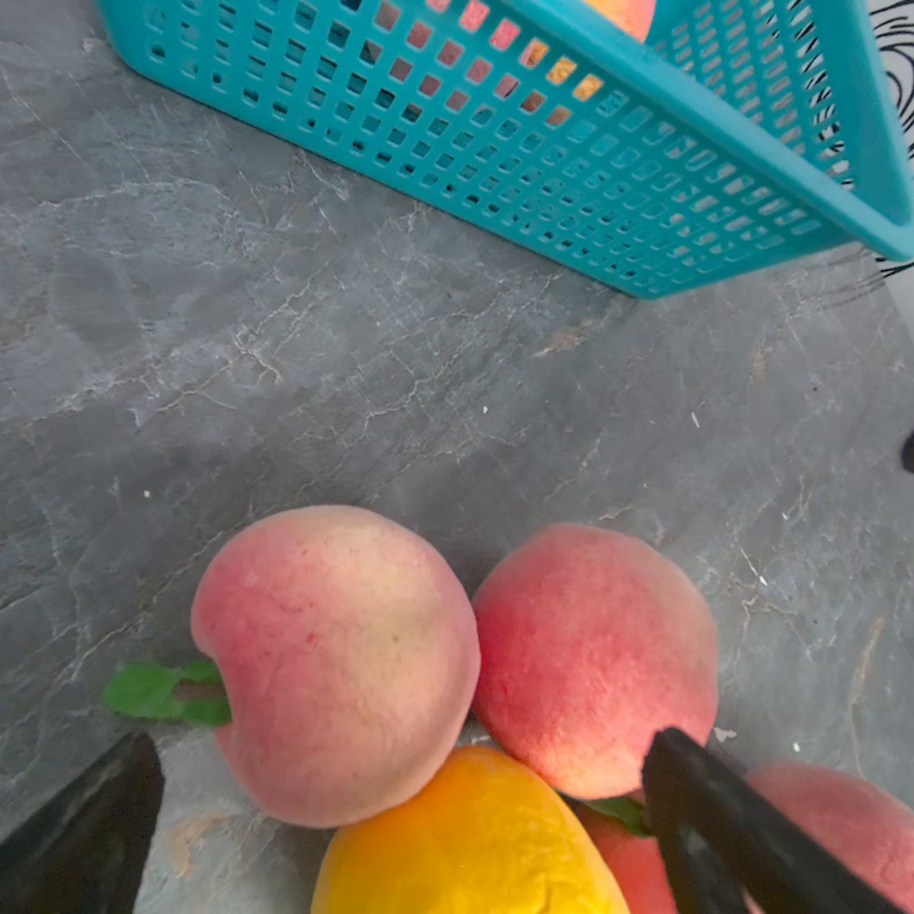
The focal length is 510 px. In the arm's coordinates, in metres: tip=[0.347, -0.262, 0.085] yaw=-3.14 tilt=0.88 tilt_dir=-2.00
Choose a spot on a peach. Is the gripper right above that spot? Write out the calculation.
Peach: pixel (596, 626)
Going straight down, the gripper lands at: (375, 739)
Offset right in the picture ≈ 0.065 m
Offset up in the picture ≈ 0.021 m
Picture right, in the arm's axes = (cos(yaw), sin(yaw)) = (cos(-3.14), sin(-3.14)) = (-1.000, -0.002)
Picture up, in the arm's axes = (-sin(yaw), cos(yaw)) = (0.002, -1.000)
Move = offset right × picture right + offset up × picture up = 0.065 × (-1.000, -0.002) + 0.021 × (0.002, -1.000) = (-0.065, -0.021) m
Goal = tip + move = (0.347, -0.262) + (-0.065, -0.021) = (0.282, -0.283) m
Length of the move = √((-0.065)² + (-0.021)²) = 0.068 m
Lined up (within 0.02 m)? 0.068 ≥ 0.02, so no
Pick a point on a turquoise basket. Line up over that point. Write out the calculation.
Turquoise basket: pixel (691, 157)
Going straight down, the gripper lands at: (375, 739)
Offset right in the picture ≈ 0.114 m
Offset up in the picture ≈ 0.176 m
Picture right, in the arm's axes = (cos(yaw), sin(yaw)) = (cos(-3.14), sin(-3.14)) = (-1.000, -0.002)
Picture up, in the arm's axes = (-sin(yaw), cos(yaw)) = (0.002, -1.000)
Move = offset right × picture right + offset up × picture up = 0.114 × (-1.000, -0.002) + 0.176 × (0.002, -1.000) = (-0.114, -0.176) m
Goal = tip + move = (0.347, -0.262) + (-0.114, -0.176) = (0.233, -0.438) m
Length of the move = √((-0.114)² + (-0.176)²) = 0.210 m
Lined up already (within 0.02 m)? 0.210 ≥ 0.02, so no
